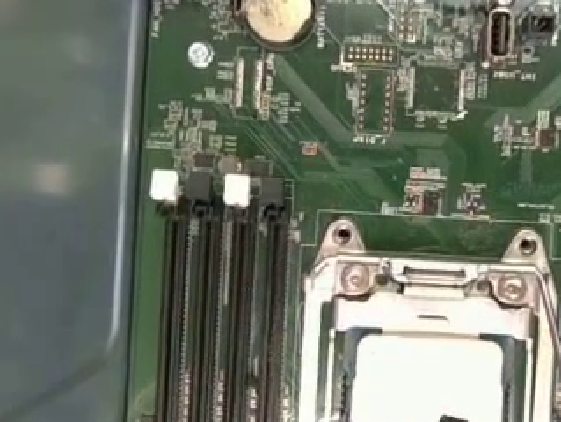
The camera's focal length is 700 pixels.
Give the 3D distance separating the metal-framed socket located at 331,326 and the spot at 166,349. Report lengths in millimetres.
50
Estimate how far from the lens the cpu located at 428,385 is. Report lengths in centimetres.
20.4
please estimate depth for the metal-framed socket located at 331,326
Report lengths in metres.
0.212
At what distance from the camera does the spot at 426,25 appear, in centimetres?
20.8
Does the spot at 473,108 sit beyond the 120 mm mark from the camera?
Yes.
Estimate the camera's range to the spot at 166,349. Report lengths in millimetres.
219
